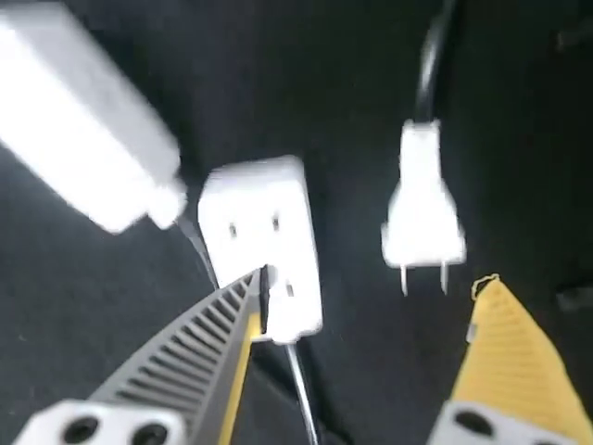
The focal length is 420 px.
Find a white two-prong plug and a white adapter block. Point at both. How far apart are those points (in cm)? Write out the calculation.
White two-prong plug: pixel (422, 234), depth ≈ 12.3 cm
White adapter block: pixel (254, 212), depth ≈ 11.4 cm
Offset across the image ≈ 4.9 cm
Depth offset = 12.3 - 11.4 = 0.9 cm
Straight-line distance = √(offset across the image² + depth offset²) = √(4.9² + 0.9²) = 5.0 cm
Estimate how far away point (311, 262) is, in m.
0.122
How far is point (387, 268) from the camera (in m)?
0.140
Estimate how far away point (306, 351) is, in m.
0.154
